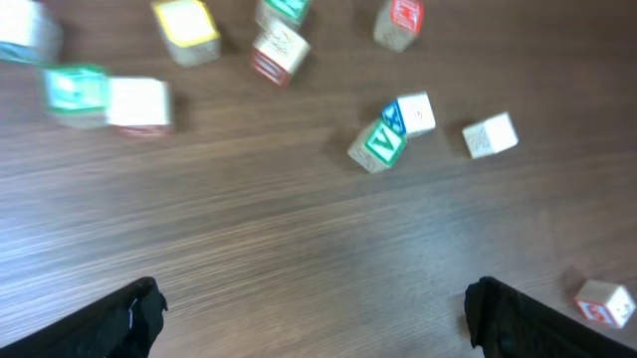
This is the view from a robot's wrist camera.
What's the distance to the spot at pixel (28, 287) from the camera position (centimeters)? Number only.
20.3
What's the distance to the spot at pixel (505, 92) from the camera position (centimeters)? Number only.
34.6
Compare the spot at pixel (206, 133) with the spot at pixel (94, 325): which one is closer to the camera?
spot at pixel (94, 325)
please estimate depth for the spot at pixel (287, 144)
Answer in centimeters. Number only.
26.7
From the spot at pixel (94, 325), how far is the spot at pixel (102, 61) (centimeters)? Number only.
23.3
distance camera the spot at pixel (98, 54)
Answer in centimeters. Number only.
23.4
